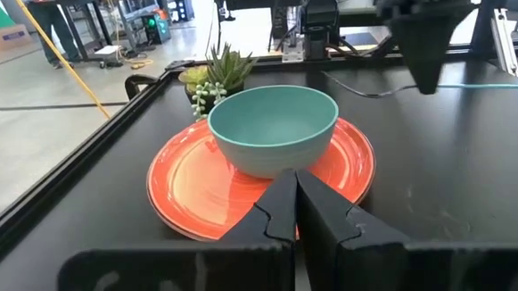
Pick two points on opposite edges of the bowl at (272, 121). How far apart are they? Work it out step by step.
Physical size ≈ 13.9 cm
Edges: (218, 147), (337, 109)
Size in the image = √((337 − 218)² + (147 − 109)²) = 125 px
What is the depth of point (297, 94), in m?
0.384
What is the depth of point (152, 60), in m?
3.589
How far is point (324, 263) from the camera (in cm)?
7.0
